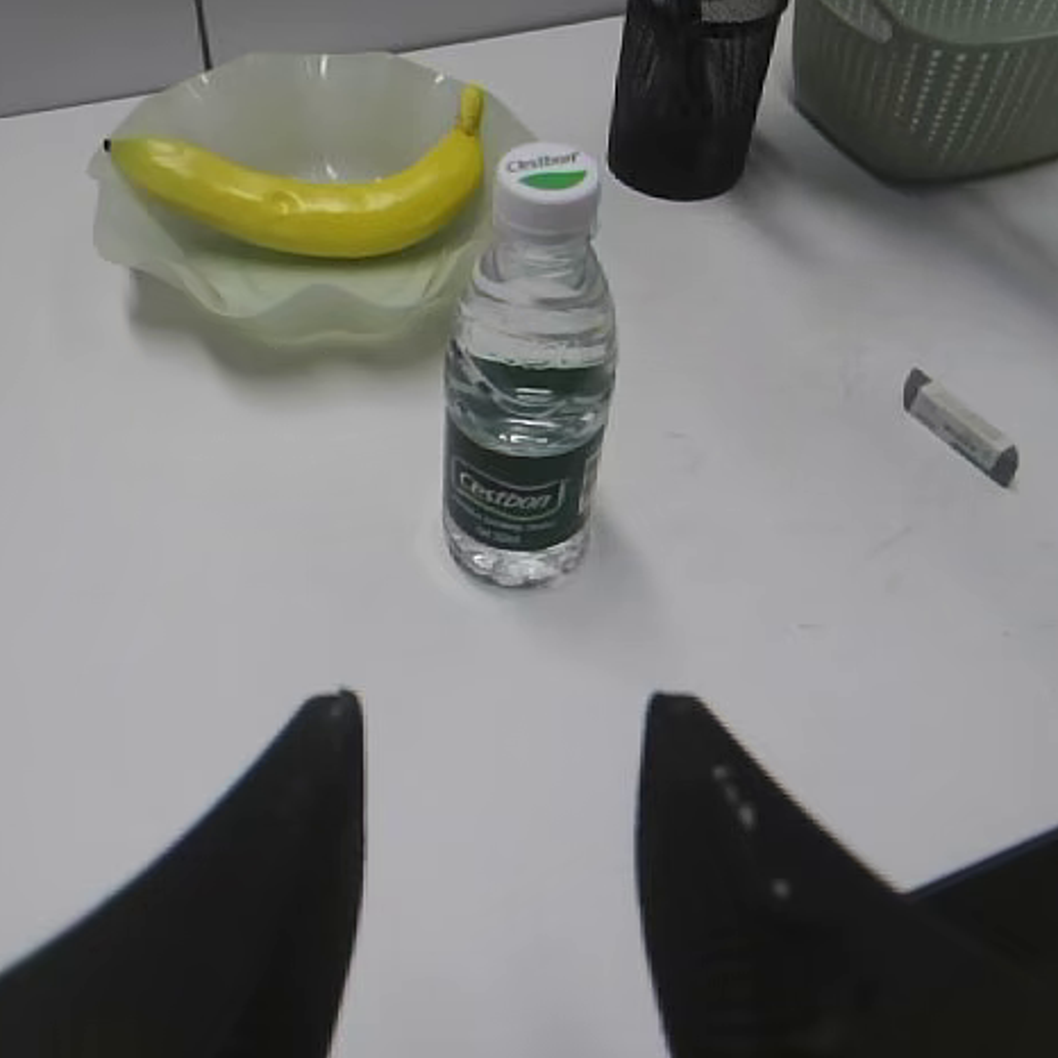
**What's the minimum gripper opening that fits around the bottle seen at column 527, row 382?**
2.2in

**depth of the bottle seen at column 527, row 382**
14.0in

